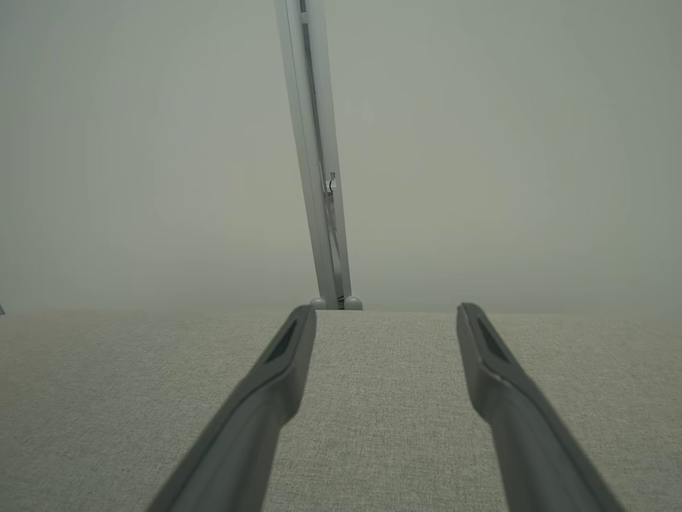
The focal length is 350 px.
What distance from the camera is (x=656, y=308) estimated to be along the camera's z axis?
0.584 metres

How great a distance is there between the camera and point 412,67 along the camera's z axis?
0.576 meters

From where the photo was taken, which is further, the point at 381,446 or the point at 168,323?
the point at 168,323

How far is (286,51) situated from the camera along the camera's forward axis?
615mm

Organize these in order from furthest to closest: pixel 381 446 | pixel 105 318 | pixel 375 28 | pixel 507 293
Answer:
pixel 507 293 > pixel 375 28 > pixel 105 318 > pixel 381 446

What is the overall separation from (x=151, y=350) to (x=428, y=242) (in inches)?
18.98

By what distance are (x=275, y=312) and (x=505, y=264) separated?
437mm

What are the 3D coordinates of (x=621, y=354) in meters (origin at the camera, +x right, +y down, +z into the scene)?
(0.279, 0.097, 0.309)

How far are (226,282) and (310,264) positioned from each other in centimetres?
20.7

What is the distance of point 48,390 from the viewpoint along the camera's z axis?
344mm

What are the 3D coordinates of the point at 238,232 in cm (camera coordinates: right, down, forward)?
(-21.2, -4.7, 75.9)

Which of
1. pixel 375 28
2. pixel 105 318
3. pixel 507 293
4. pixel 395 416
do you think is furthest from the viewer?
pixel 507 293

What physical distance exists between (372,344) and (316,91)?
467 mm

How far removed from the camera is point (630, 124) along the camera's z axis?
1.671 feet

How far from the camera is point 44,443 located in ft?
0.909

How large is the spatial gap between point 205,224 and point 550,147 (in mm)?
670

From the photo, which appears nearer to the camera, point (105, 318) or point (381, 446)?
point (381, 446)

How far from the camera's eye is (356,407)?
275 mm

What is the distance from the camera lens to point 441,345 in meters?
0.350

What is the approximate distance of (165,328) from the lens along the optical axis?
0.456m

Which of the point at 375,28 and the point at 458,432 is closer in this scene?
the point at 458,432

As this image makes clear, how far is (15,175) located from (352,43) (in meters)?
0.798

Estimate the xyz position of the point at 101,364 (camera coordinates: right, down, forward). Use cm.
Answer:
(-24.9, 11.4, 38.0)
